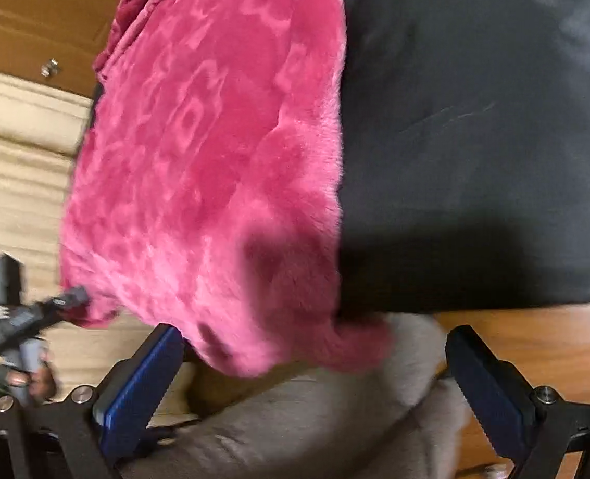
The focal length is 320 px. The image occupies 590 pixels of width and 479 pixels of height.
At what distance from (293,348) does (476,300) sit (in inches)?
2.93

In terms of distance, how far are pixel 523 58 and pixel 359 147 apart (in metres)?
0.071

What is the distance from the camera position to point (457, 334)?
3.75 inches

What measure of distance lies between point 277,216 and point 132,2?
0.402 meters

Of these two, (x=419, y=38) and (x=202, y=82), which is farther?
(x=202, y=82)

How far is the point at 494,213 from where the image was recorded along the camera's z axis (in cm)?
8.5

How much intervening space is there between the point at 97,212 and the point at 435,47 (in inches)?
10.72

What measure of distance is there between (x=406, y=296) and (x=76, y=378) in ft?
4.272

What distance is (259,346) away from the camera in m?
0.133

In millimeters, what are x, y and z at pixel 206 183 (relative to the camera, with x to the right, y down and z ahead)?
(-41, -25, 142)

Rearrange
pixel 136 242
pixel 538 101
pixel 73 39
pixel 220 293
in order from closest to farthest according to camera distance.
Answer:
pixel 538 101, pixel 220 293, pixel 136 242, pixel 73 39

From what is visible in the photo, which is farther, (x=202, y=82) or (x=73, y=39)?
(x=73, y=39)

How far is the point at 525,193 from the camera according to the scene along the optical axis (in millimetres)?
78

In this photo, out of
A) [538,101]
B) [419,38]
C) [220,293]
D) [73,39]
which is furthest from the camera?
[73,39]

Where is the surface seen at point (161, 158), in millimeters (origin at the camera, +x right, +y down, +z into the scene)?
(-83, -49, 182)

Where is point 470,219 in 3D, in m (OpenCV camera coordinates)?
(0.055, -0.006, 0.091)

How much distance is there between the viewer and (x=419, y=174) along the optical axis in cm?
10.2

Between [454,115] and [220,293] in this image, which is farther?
[220,293]

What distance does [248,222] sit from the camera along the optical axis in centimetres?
12.1

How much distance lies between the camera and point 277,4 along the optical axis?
0.135 meters

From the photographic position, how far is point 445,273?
0.316 feet

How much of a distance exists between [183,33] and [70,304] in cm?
35.1

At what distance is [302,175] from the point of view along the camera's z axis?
0.377 ft
